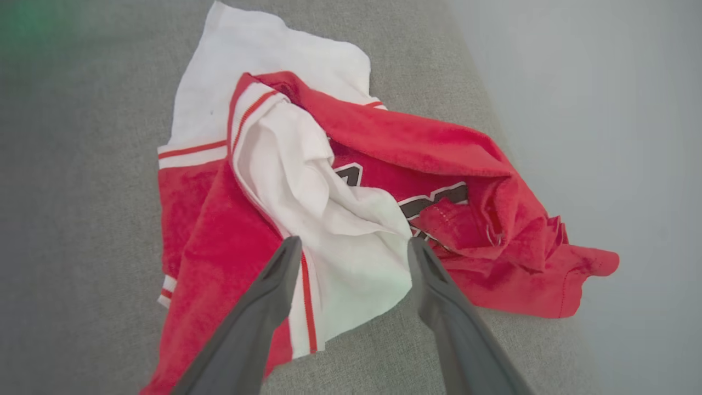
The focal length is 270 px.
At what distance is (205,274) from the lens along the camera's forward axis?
0.147 metres

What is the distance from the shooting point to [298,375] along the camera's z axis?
6.84 inches

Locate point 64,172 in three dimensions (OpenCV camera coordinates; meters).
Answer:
(-0.197, -0.017, 0.178)

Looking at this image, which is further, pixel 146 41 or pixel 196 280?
pixel 146 41

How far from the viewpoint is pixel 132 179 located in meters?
0.182

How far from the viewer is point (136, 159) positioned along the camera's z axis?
185 millimetres

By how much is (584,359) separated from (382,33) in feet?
1.166

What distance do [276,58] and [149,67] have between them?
0.313 feet

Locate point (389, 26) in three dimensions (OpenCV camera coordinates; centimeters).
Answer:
(4.0, -16.8, 26.3)

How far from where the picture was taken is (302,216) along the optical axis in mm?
150

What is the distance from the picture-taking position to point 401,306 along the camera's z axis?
197 millimetres

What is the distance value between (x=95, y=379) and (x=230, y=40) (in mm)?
255

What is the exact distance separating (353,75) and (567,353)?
0.306m

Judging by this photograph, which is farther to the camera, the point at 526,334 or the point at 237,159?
the point at 526,334

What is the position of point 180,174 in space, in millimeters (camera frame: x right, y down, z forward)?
(-111, -15, 175)

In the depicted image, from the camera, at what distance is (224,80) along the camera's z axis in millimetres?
205

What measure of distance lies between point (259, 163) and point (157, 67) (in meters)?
0.136

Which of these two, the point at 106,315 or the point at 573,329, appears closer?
the point at 106,315

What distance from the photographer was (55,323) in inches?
6.35

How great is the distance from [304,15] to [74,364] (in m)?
0.309

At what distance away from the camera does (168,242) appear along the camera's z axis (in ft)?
0.554
